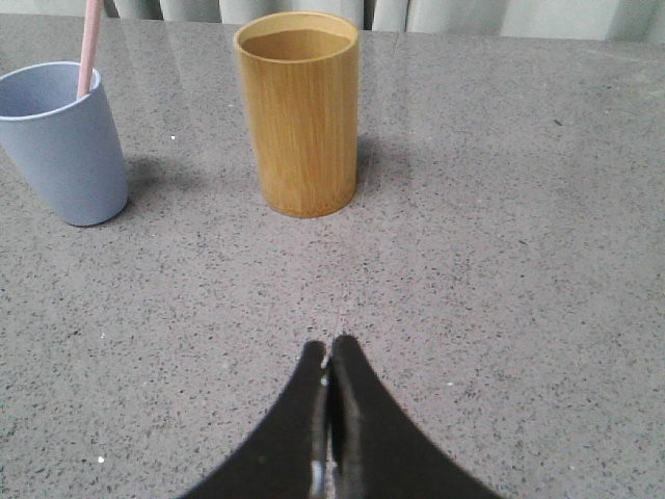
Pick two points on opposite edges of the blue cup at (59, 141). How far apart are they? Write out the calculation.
Actual size ≈ 11.8 cm
Edges: (38, 65), (82, 225)
Size in the image = √((82 - 38)² + (225 - 65)²) = 166 px
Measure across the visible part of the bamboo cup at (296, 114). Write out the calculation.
Actual size ≈ 7.6 cm
Edges: (247, 114), (356, 114)
Size in the image = 356 - 247 = 109 px
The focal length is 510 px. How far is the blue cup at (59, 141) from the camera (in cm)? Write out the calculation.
Depth = focal length × actual size / size in the image = 510 × 11.8 / 166 = 36.3 cm
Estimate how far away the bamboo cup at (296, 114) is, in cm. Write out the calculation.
Depth = focal length × actual size / size in the image = 510 × 7.6 / 109 = 35.6 cm
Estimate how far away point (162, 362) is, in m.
0.308
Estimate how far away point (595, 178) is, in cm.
42.3
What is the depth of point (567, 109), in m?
0.500
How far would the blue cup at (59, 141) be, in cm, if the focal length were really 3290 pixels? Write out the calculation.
Depth = focal length × actual size / size in the image = 3290 × 11.8 / 166 = 233.9 cm
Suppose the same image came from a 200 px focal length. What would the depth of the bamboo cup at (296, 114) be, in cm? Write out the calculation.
Depth = focal length × actual size / size in the image = 200 × 7.6 / 109 = 13.9 cm
